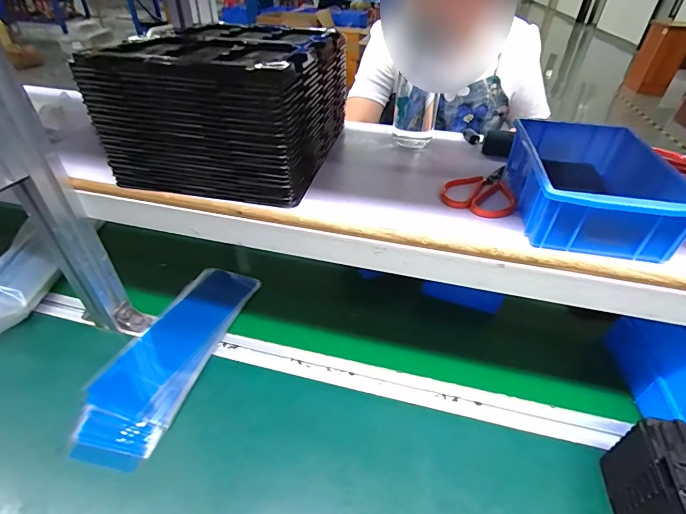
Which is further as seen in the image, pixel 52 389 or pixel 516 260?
pixel 52 389

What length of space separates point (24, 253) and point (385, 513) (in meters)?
0.670

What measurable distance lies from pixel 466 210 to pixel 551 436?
293 millimetres

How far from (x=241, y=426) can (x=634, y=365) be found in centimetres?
51.5

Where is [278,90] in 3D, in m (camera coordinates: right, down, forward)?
(-0.058, -0.149, 0.334)

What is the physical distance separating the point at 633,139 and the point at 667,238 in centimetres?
16.4

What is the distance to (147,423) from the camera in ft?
1.446

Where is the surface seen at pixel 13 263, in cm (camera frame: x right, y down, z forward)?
(-53.2, 1.1, 60.1)

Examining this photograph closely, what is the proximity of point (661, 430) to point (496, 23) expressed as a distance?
773 mm

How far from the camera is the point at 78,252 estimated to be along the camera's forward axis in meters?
0.464

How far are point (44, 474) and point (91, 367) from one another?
0.126m

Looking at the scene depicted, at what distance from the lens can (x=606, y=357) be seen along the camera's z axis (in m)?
0.598

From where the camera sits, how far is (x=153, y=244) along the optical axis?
72.6cm

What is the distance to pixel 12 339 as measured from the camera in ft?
1.726

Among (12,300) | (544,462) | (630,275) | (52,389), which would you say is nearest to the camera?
(630,275)

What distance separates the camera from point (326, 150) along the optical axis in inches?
19.74

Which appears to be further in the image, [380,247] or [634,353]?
[634,353]

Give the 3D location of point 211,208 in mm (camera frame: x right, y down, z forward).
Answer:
(-143, -52, 405)

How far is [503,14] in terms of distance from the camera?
763 millimetres

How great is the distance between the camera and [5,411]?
0.443m

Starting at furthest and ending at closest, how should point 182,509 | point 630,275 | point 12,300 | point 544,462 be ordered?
point 12,300 → point 544,462 → point 182,509 → point 630,275

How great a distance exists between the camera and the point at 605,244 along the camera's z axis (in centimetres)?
33.7

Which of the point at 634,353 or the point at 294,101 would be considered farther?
the point at 634,353
